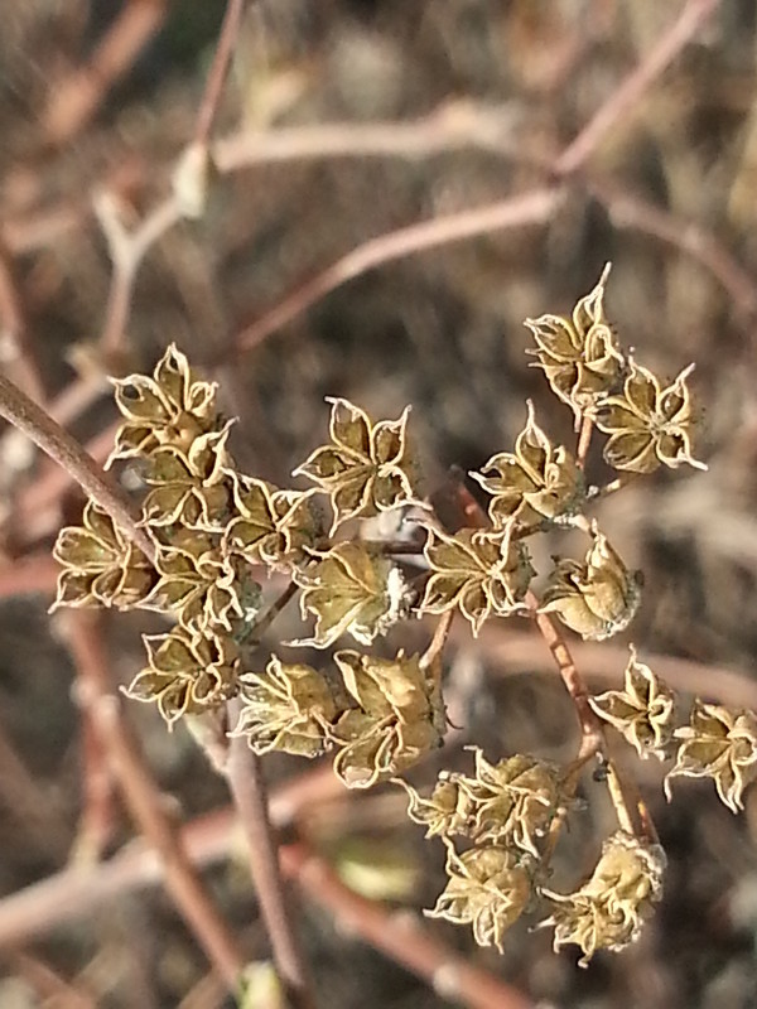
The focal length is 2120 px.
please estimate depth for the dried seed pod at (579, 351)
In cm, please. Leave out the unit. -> 11.2
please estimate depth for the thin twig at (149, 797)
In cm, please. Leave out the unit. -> 16.0
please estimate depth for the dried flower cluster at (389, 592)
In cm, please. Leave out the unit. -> 11.0
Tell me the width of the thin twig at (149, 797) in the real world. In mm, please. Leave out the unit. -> 2
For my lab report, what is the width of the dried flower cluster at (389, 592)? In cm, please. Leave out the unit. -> 3.7
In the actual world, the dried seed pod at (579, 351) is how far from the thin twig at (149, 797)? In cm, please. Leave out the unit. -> 6.3
